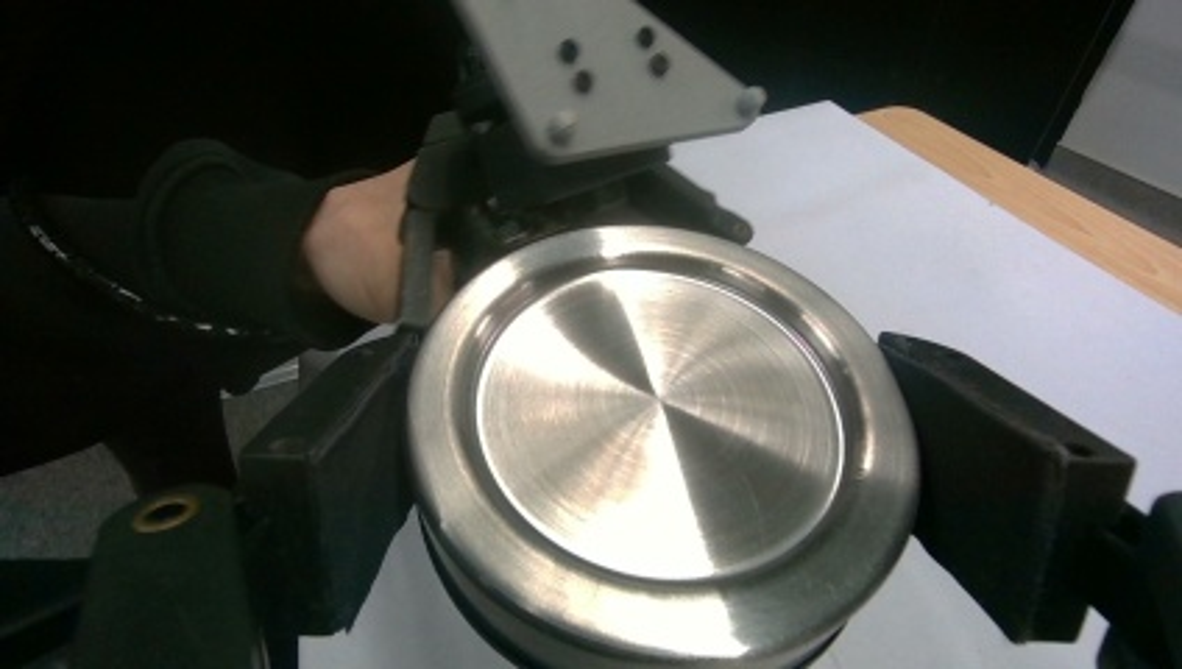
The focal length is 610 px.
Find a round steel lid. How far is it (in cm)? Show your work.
Position in the image: (662, 441)
Edge pixels: (413, 447), (912, 447)
Size in the image = 912 - 413 = 499 px
Physical size ≈ 6.1 cm
Depth = focal length × physical size / size in the image = 610 × 6.1 / 499 = 7.5 cm
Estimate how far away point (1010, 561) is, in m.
0.07
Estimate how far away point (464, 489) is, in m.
0.07
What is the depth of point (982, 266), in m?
0.40
